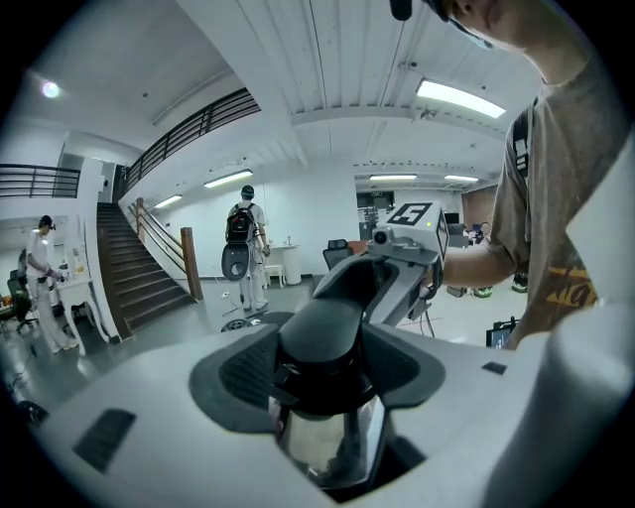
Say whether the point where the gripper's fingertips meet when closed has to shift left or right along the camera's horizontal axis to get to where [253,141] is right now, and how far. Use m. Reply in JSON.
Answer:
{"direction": "left", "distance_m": 0.955}

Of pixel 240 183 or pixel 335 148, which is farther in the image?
pixel 240 183

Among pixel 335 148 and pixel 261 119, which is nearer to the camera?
pixel 261 119

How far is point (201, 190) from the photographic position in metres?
3.169

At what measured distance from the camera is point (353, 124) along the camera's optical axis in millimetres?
1862

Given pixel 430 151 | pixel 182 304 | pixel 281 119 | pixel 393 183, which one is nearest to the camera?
pixel 281 119

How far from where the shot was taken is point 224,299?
87.35 inches

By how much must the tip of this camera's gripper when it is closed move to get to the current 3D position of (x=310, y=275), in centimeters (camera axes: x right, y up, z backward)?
(-17.4, -44.9, -307.9)

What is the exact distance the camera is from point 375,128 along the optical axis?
6.327 ft

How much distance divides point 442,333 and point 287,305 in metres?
1.971

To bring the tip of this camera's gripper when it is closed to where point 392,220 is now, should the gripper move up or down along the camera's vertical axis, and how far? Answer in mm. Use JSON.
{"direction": "up", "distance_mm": 97}

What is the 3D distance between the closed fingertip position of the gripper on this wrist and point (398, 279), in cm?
7.8

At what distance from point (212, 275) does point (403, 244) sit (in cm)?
442.5

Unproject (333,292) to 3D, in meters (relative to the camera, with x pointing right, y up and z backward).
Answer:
(0.019, -0.047, -0.170)

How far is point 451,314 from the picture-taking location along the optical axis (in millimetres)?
1549

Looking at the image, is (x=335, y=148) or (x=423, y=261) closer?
(x=423, y=261)

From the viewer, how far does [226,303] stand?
2.069 m

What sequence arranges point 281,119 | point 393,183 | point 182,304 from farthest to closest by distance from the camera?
point 393,183 → point 182,304 → point 281,119

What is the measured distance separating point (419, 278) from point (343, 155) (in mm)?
3390

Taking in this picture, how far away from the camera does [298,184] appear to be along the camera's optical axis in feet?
9.683

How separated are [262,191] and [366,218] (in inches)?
150.38

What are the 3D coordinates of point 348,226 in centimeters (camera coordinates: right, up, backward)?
(63.5, 52.2, -298.6)

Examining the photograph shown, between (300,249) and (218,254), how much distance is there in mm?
2135

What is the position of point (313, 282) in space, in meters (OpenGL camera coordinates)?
(-0.096, -0.620, -3.018)

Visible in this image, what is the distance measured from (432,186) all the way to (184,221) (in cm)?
799.1

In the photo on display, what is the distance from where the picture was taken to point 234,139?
5.754 feet

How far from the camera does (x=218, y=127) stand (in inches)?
65.37
